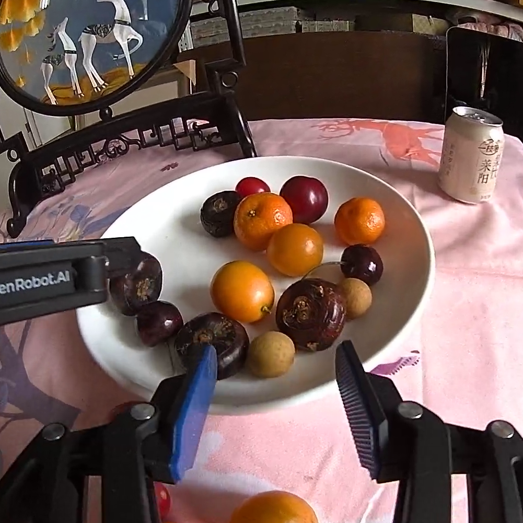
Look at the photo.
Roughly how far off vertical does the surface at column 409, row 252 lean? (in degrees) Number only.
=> 47
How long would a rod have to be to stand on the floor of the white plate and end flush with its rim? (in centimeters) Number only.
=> 3.0
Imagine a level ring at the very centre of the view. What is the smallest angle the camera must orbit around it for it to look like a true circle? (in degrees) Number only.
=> 49
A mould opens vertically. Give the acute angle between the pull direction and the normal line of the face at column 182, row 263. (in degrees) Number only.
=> 1
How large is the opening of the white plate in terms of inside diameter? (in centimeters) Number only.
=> 24.0
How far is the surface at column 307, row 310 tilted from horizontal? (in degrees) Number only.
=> 33
